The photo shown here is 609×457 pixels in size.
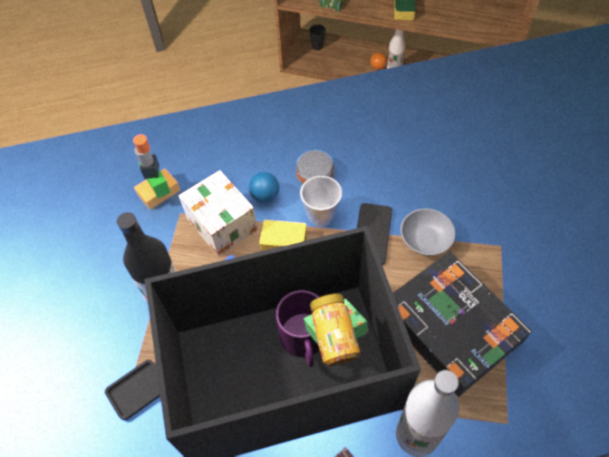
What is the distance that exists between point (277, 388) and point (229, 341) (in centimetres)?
13.1

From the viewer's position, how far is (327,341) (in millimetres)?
927

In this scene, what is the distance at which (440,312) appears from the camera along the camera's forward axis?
3.636 ft

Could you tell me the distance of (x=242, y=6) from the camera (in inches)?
103.44

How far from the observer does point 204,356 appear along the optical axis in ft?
3.725

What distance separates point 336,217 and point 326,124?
10.34 inches

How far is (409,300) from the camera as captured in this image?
1123mm

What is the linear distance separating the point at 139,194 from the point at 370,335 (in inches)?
23.05

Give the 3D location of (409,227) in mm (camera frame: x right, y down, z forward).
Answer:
(220, -3, 1260)

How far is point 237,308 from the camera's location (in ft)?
3.742

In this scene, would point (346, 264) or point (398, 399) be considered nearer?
point (398, 399)

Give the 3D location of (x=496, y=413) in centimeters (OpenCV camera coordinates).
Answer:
(34.1, 32.8, 106.6)

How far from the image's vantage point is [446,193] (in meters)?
1.318

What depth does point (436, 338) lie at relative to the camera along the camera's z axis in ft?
3.550

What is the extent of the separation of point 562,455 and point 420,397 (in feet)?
1.146

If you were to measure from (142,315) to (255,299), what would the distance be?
0.237 meters

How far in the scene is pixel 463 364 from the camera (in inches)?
41.53

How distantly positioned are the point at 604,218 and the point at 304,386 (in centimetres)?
73.1

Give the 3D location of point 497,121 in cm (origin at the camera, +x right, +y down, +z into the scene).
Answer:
(46.0, -25.5, 142.3)

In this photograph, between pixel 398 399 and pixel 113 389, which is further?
pixel 113 389
